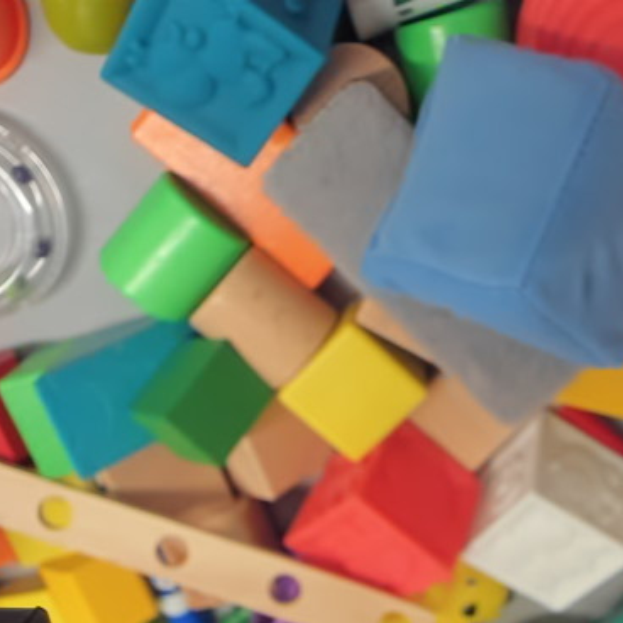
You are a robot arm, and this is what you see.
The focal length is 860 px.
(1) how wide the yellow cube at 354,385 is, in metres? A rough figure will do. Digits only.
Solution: 0.04
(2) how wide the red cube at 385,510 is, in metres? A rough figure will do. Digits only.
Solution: 0.07
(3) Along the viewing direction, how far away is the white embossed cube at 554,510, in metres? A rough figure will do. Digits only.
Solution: 0.35
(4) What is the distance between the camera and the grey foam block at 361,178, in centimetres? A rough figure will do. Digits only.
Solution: 29
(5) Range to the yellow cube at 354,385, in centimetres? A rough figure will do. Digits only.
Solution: 35
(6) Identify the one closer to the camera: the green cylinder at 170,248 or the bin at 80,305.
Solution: green cylinder
